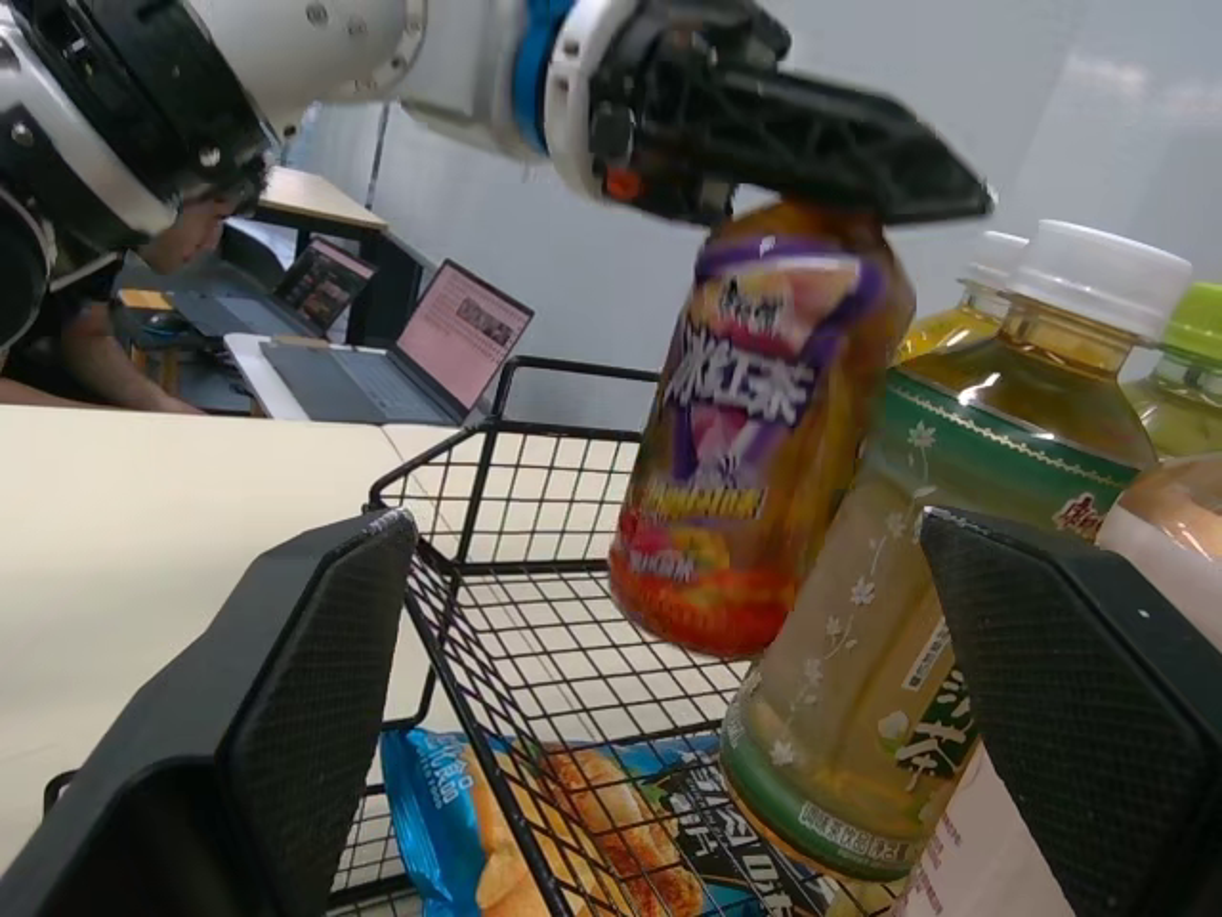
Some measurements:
Prompt: In three-dimensional space, how far apart are the cap at (1127, 285) and the yellow bottle at (1177, 400)? Measure in centimeters.
Response: 5 cm.

Prompt: What depth does the camera see the laptop at (464, 329) at? Measure in centimeters.
Response: 120 cm.

Prompt: What's nearer the camera in this picture, the yellow bottle at (1177, 400) or the cap at (1127, 285)?
Response: The cap.

